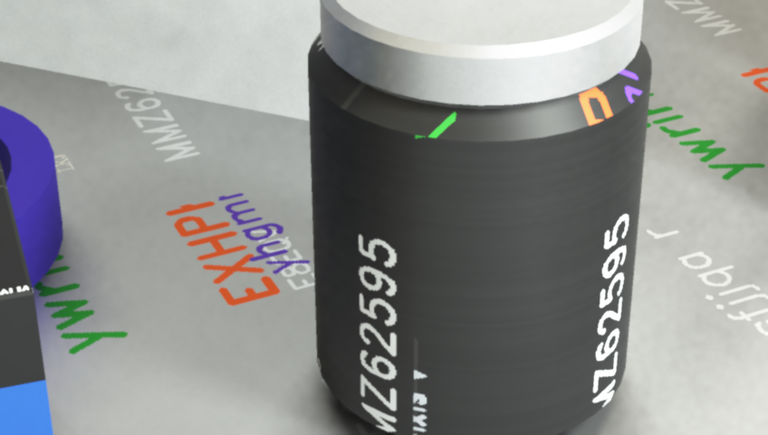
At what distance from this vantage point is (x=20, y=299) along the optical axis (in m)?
0.344

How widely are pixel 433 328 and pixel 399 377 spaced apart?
18 mm

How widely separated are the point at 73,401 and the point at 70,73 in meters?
0.184

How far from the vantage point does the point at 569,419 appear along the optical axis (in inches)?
16.04

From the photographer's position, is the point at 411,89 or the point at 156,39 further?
the point at 156,39

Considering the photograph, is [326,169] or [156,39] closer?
[326,169]

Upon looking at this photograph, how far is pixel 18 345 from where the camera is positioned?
350 mm

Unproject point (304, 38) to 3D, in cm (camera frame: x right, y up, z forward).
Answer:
(-2.5, 5.7, 53.9)

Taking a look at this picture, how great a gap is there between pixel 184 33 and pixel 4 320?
0.742 feet

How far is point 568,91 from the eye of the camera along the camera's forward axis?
0.361 metres

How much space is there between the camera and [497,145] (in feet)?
1.181

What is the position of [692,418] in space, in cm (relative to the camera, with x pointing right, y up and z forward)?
(7.7, -5.0, 42.2)

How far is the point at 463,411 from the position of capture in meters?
0.398

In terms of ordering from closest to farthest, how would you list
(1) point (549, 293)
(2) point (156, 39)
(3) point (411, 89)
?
(3) point (411, 89) < (1) point (549, 293) < (2) point (156, 39)

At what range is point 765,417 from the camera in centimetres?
42.2

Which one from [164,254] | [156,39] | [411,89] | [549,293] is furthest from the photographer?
[156,39]

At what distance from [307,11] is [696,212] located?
0.136 metres

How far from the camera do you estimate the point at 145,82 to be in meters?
0.573

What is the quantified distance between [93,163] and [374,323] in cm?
16.8

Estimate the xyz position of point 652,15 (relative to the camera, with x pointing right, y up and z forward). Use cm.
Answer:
(9.9, 7.4, 62.1)

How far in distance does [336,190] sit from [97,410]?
9.1 cm

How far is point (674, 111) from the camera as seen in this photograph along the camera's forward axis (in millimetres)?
559
